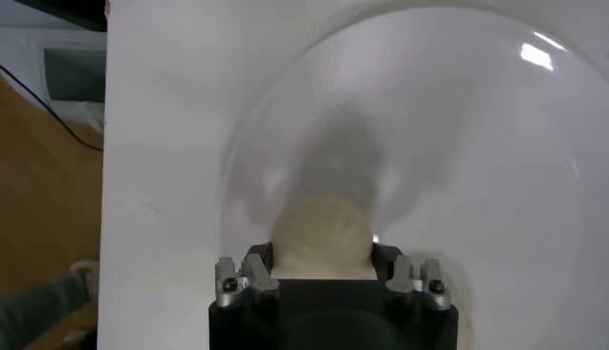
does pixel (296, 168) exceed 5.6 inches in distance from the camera Yes.
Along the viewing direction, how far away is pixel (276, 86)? 22.5 centimeters.
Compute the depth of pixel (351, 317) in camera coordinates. 13.9 centimeters.
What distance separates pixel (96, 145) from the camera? 91.5 centimeters.
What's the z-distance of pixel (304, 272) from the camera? 22.1 centimeters.
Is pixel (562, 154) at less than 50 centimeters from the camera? Yes.
